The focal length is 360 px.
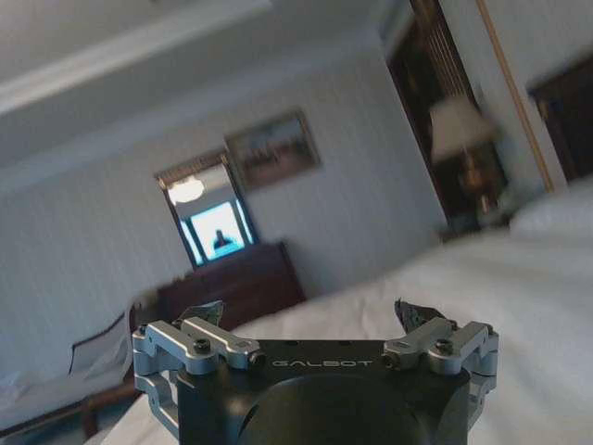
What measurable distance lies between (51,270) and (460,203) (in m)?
3.99

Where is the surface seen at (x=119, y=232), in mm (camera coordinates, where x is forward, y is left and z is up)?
(3548, 1692, -73)

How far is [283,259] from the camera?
3.08 meters

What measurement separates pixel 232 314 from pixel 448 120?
2.21 meters

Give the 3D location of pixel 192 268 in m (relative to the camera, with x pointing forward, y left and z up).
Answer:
(3.535, 0.973, -0.425)

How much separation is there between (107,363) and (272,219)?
1872 mm

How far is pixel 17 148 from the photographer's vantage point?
3185 millimetres

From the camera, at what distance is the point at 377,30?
11.156ft

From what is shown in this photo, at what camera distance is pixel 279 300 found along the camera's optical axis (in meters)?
3.08

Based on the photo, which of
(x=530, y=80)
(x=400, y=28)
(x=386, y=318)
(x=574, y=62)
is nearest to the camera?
(x=386, y=318)

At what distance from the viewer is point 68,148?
11.529ft

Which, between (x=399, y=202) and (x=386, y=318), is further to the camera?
(x=399, y=202)

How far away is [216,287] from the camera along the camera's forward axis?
3.08 metres

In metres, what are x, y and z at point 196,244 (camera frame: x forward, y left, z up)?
(3.520, 0.924, -0.189)

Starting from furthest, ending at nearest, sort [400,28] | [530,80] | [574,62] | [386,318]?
[400,28], [530,80], [574,62], [386,318]

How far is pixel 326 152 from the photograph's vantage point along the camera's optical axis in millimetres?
3543

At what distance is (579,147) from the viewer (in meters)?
1.66

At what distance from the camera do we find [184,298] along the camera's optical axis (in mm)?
3087

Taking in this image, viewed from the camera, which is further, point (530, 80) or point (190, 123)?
point (190, 123)

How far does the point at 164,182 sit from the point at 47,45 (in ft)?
4.75

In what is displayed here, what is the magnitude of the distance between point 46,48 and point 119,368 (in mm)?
2365

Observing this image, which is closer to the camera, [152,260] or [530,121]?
[530,121]

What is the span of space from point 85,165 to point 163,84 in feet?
3.91
